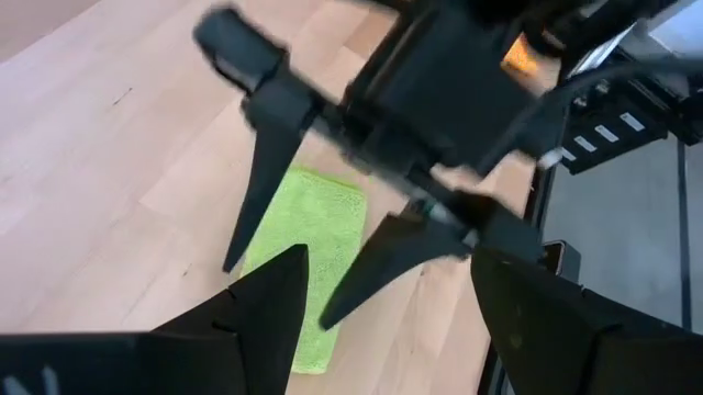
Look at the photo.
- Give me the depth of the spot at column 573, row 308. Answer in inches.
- 2.5 in
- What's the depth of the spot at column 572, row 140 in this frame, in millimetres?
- 706 mm
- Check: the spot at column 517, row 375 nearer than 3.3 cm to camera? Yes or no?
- no
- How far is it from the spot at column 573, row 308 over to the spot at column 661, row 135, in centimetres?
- 75.0 cm
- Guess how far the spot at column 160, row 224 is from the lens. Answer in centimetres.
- 26.9 cm
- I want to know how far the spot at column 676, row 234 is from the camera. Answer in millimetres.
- 2015 mm
